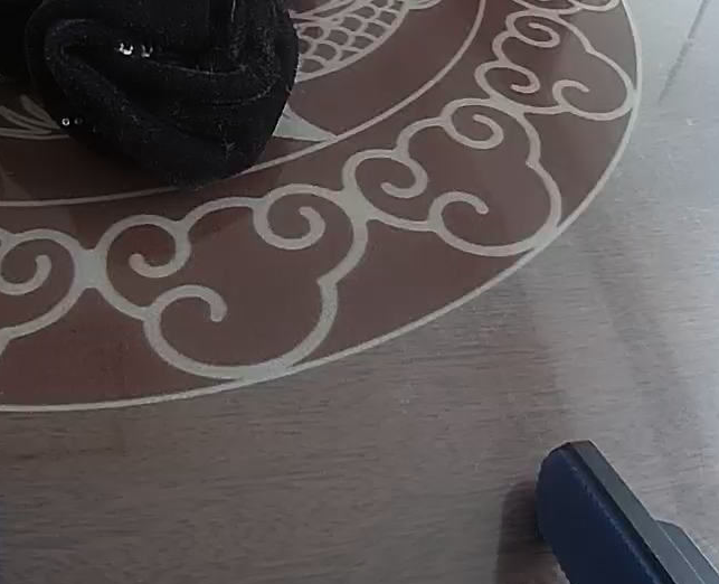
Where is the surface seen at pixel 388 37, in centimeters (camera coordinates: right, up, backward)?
(1.0, 7.4, -19.2)

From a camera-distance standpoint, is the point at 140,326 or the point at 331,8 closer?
the point at 140,326

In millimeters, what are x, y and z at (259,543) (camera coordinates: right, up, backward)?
(-16, -43, -111)

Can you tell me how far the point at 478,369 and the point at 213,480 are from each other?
55 mm

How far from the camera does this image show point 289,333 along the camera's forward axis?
134mm

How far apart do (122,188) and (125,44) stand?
0.03 m

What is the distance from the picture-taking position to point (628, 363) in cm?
14.1

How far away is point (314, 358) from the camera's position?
132 mm

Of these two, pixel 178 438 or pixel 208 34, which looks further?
pixel 208 34

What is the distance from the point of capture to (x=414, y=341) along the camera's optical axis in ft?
0.45

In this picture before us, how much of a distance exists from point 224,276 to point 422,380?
0.148 ft

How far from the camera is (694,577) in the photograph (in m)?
0.08

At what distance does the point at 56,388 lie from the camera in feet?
0.39

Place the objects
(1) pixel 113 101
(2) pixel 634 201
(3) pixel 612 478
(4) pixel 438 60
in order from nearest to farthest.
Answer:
(3) pixel 612 478
(1) pixel 113 101
(2) pixel 634 201
(4) pixel 438 60

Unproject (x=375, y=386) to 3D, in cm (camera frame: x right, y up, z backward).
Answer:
(0.3, -1.8, -13.0)

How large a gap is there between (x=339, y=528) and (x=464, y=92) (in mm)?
120

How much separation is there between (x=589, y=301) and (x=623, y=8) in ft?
0.44

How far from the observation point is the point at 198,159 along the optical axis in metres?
0.14

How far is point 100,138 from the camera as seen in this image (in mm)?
153

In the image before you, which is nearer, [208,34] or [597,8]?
[208,34]

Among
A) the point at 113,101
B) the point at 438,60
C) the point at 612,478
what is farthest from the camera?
the point at 438,60

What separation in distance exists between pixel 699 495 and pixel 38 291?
14.3cm

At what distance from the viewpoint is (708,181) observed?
0.578 ft
